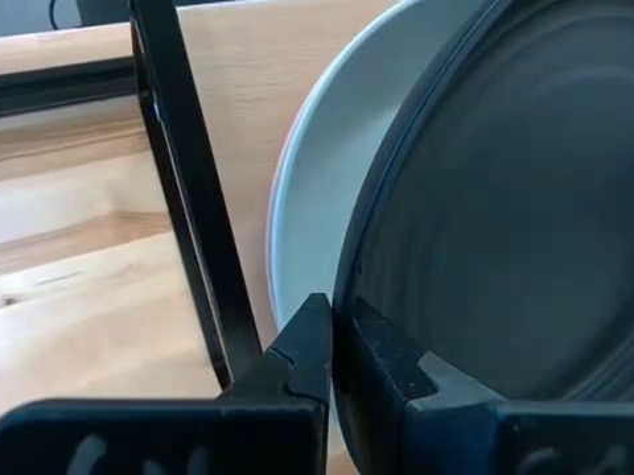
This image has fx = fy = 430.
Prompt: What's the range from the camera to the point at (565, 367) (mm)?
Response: Approximately 166mm

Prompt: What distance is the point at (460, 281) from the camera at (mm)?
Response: Approximately 136mm

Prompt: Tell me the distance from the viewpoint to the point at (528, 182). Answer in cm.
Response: Approximately 13.9cm

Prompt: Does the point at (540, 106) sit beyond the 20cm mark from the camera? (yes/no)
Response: No

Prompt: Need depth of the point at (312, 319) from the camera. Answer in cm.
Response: Approximately 8.8cm

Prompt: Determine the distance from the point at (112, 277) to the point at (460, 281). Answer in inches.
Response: Approximately 9.5in

